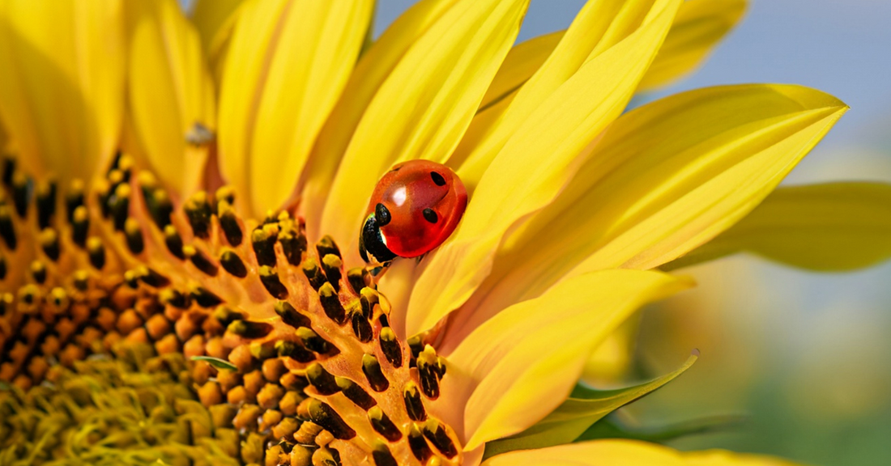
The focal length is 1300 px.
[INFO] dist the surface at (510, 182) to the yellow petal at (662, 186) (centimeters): 1
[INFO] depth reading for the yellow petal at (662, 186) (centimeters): 7
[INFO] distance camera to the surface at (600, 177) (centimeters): 8
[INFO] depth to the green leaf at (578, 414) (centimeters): 7
